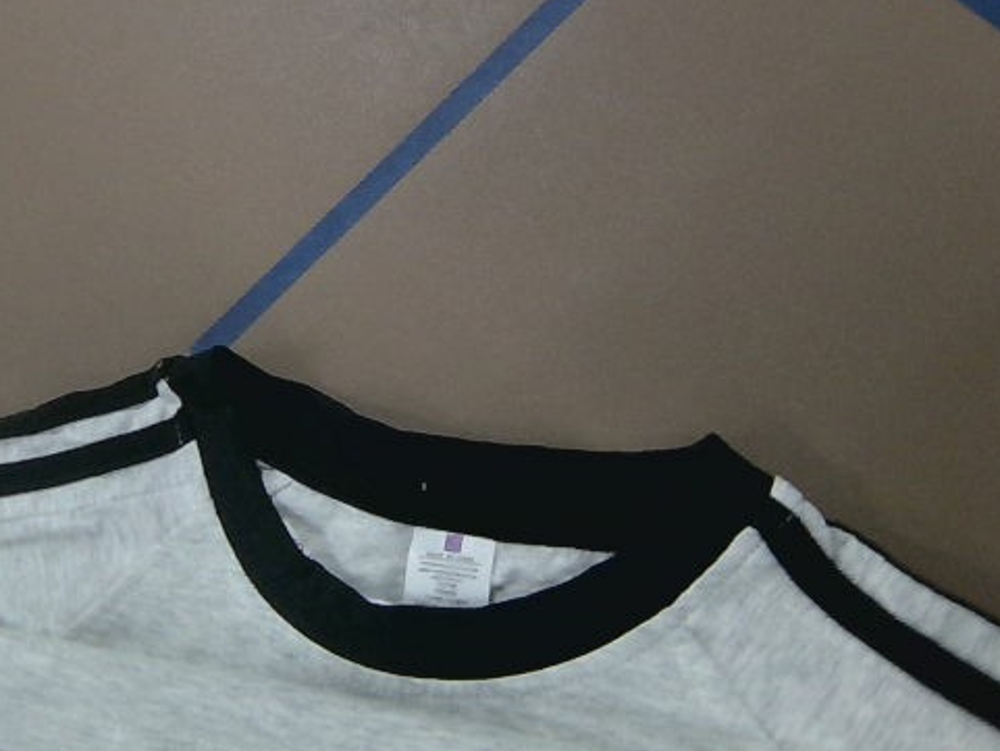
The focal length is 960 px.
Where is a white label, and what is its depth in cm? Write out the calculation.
Pixel: (452, 562)
Edges: (408, 565), (491, 573)
Span in the image = √((491 − 408)² + (573 − 565)²) = 83 px
Real span ≈ 2.5 cm
Distance from the camera = focal length × real span ÷ span in the image = 960 × 2.5 ÷ 83 = 28.9 cm
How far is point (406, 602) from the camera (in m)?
0.292
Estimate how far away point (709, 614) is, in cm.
26.9
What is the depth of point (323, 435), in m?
0.309
